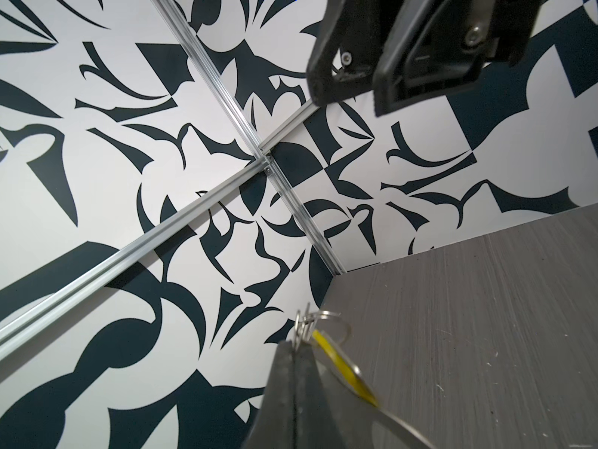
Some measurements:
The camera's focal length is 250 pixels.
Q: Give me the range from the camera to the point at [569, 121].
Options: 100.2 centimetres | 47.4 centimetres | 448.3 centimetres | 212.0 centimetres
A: 47.4 centimetres
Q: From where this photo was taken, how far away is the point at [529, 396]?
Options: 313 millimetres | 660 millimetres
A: 313 millimetres
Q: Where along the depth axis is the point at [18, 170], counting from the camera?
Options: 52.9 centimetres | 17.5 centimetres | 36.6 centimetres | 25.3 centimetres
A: 36.6 centimetres
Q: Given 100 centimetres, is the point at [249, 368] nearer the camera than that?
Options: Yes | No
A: Yes
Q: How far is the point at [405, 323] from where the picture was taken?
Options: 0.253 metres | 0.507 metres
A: 0.507 metres
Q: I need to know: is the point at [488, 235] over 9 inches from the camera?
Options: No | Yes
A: Yes
